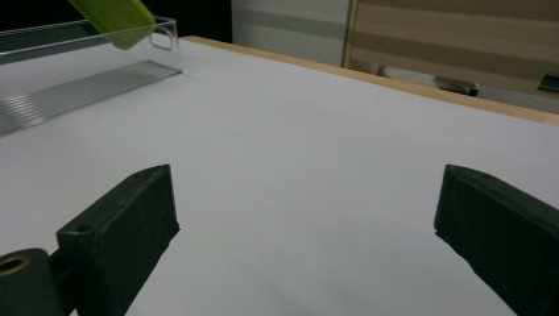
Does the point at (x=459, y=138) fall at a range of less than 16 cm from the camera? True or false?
False
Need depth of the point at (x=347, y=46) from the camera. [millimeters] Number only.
1434
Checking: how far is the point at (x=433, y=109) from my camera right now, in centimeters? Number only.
33.7
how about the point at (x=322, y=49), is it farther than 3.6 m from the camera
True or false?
False
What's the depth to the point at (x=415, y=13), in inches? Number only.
47.4
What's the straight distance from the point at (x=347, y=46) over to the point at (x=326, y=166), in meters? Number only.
1.345
